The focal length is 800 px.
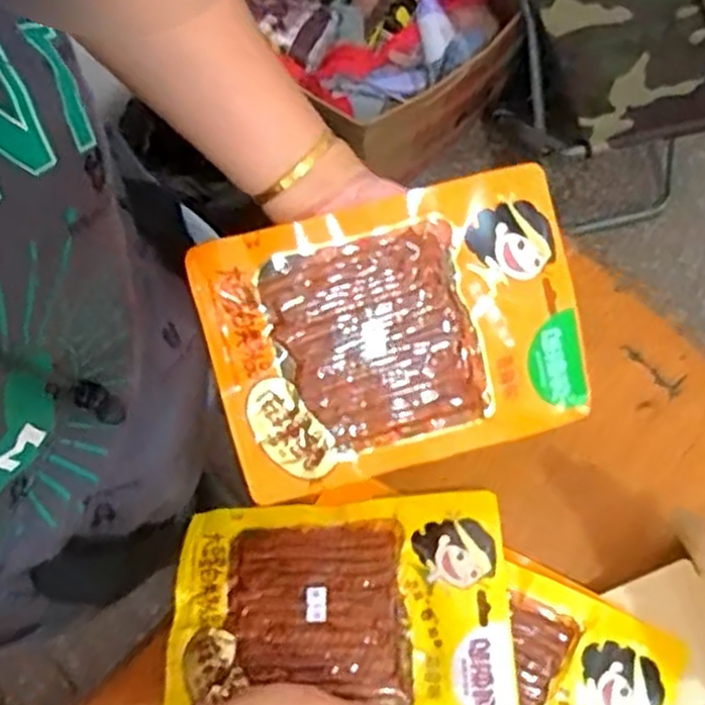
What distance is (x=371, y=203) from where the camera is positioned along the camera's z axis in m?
0.465

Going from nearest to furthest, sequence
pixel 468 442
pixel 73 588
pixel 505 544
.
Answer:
pixel 73 588 → pixel 468 442 → pixel 505 544

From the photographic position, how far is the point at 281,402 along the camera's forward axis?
18.67 inches

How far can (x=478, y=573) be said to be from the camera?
519 millimetres

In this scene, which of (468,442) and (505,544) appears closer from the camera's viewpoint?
(468,442)

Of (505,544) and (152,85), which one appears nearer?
(152,85)

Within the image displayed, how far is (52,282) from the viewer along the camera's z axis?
278 mm

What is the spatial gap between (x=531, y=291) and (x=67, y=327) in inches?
11.10

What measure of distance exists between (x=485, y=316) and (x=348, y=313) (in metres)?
0.082

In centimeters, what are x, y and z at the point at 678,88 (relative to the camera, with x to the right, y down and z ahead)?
(47.1, -37.7, 114.6)

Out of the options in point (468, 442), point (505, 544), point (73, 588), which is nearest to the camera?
point (73, 588)

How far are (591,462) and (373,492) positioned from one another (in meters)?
0.157

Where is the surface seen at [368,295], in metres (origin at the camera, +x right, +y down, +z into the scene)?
(0.010, -0.033, 0.472)

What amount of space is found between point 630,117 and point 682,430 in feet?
2.308

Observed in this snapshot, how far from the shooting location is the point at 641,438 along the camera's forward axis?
56.6cm

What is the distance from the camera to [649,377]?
57.9 centimetres

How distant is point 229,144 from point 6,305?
205 millimetres

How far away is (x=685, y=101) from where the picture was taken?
1138 mm

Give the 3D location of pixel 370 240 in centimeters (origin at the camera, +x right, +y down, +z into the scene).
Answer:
(1.2, -6.4, 46.7)

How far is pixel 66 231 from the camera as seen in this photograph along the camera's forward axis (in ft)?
0.904

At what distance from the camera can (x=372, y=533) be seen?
53.7 cm

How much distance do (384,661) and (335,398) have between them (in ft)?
0.562
